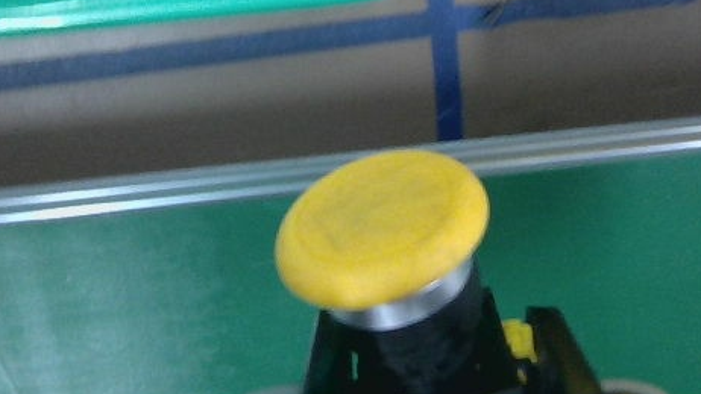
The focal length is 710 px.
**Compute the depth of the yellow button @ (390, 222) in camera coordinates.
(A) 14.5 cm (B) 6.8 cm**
A

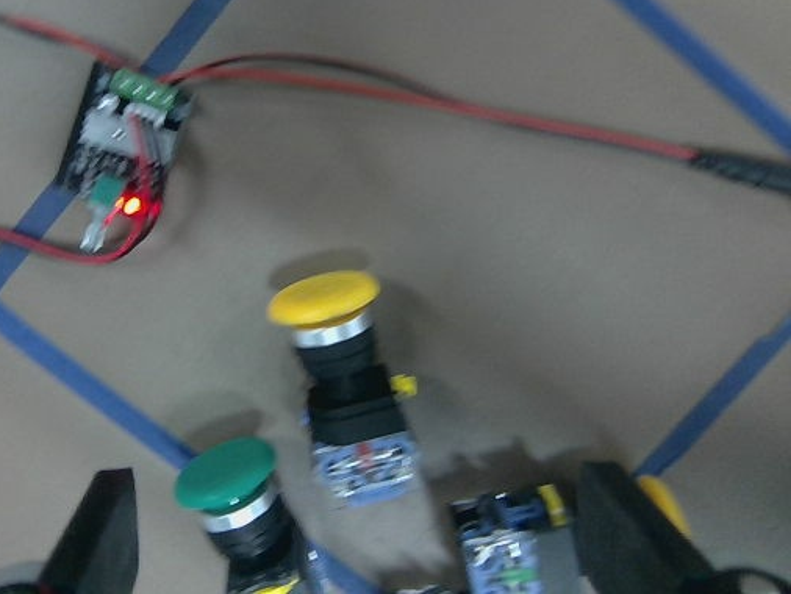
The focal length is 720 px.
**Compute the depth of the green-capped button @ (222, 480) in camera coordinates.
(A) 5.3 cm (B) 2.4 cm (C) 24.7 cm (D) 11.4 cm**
C

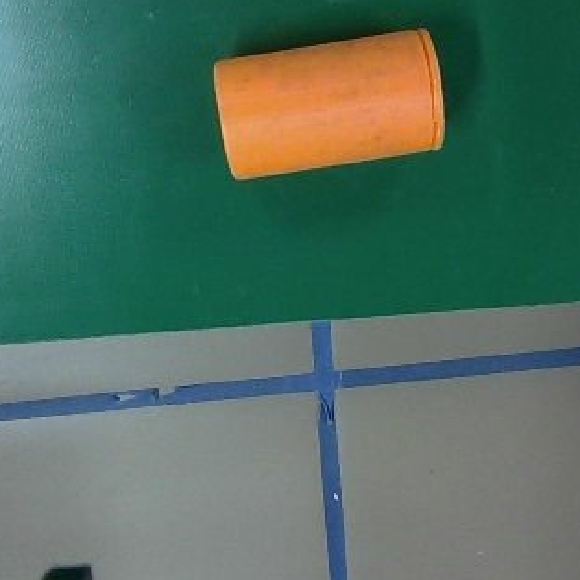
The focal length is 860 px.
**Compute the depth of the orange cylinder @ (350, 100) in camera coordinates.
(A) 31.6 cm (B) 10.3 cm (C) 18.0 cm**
A

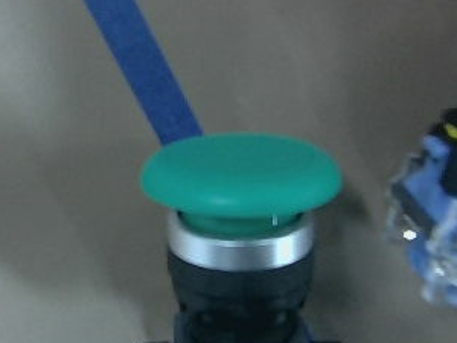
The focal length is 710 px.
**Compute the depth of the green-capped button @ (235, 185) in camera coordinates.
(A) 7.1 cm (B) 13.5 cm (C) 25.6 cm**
B

